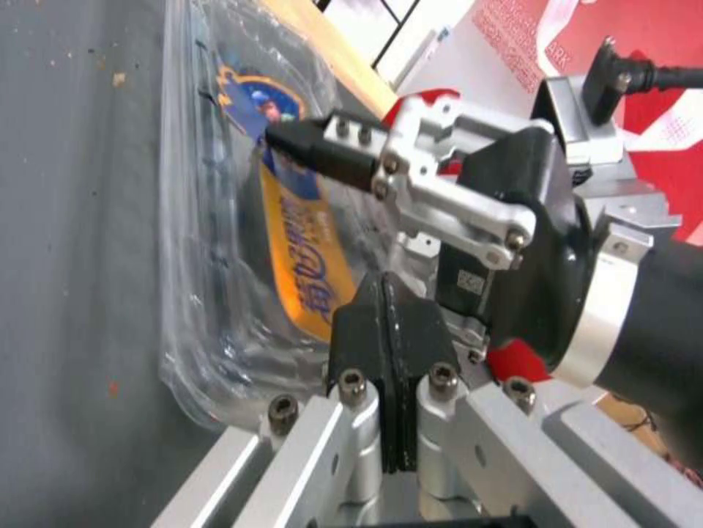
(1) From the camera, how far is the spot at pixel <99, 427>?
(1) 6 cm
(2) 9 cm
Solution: 2
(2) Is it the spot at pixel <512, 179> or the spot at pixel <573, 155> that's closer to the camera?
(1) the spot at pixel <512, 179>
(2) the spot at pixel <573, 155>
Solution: 1
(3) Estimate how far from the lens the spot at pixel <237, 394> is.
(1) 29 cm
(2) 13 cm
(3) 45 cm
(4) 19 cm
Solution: 2
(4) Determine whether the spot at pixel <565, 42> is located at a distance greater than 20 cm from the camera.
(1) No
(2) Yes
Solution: 2
